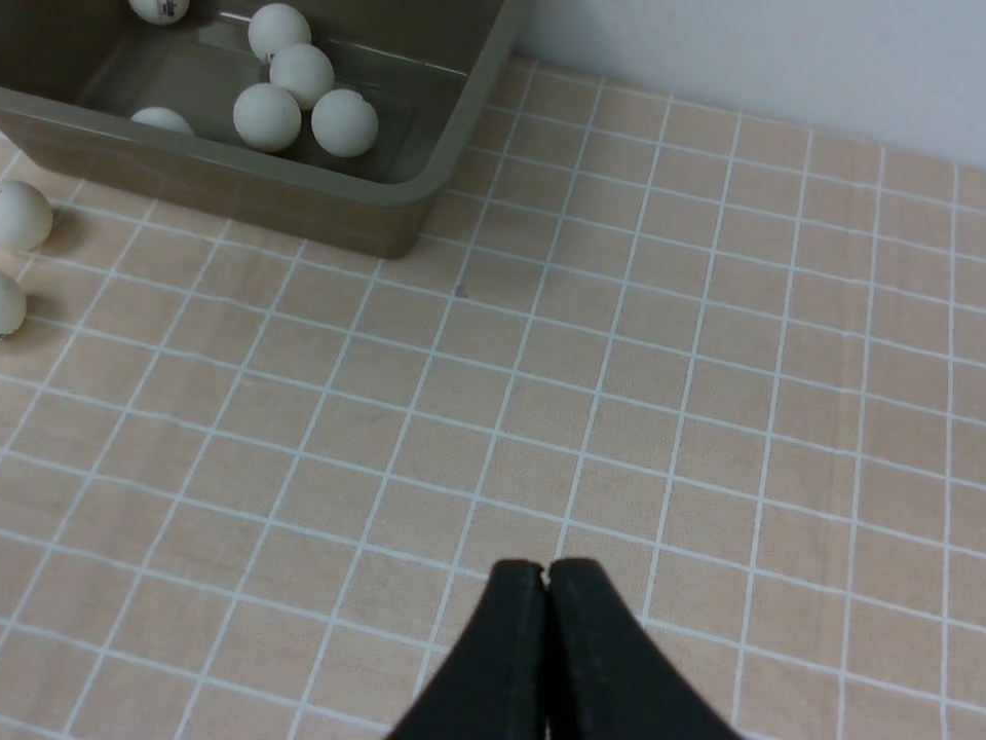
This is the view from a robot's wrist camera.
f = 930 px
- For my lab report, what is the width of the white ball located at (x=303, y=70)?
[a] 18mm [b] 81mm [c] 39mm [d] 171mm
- [c]
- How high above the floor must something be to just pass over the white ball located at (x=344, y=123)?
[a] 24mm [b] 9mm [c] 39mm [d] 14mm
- [c]
